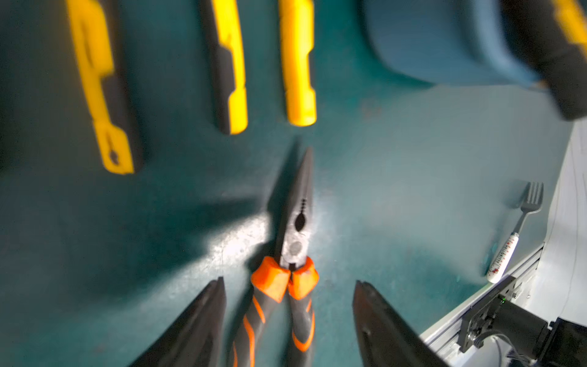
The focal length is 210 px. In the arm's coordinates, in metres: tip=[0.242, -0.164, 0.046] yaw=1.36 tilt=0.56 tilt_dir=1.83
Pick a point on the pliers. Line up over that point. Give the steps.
Pliers: pixel (286, 272)
Spot straight below the gripper: (262, 255)
Offset right in the image ≈ 0.011 m
Offset up in the image ≈ -0.007 m
Image right, in the arm's axes = (cos(yaw), sin(yaw)) = (cos(1.36), sin(1.36)) = (0.209, 0.978)
Image up, in the arm's axes = (-sin(yaw), cos(yaw)) = (-0.978, 0.209)
Move = offset right * image right + offset up * image up = 0.011 * (0.209, 0.978) + (-0.007) * (-0.978, 0.209) = (0.009, 0.009) m
Target = tip + move = (0.242, -0.164) + (0.009, 0.009) = (0.251, -0.155) m
Length of the move = sqrt(0.009^2 + 0.009^2) = 0.013 m
Lined up before moving (within 0.02 m)? 0.013 < 0.02, so yes
